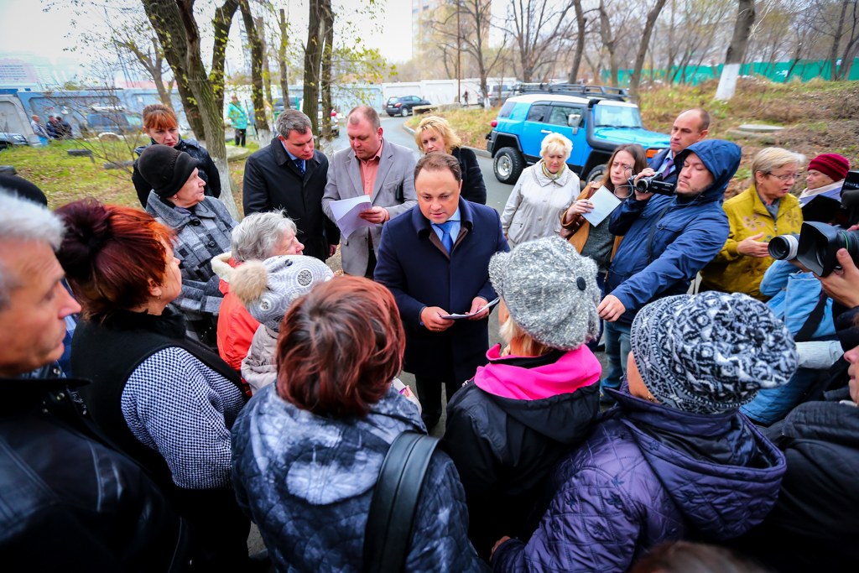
**Which has the larger depth value, the photographer holding camera at (665, 240) or the document in hand at (474, 313)?**
The photographer holding camera

**the black knit hat at (166, 169) how wide**
About 0.22m

**Would the man holding white papers at (442, 281) make it through a 0.28m-wide passage? Write 1 for yes and 0 for no.**
0

**I'd like to know the distance between the woman wearing glasses at (601, 233) and the black trousers at (433, 398).**
About 1.20m

**what depth is the man holding white papers at (442, 281) at**
About 1.87m

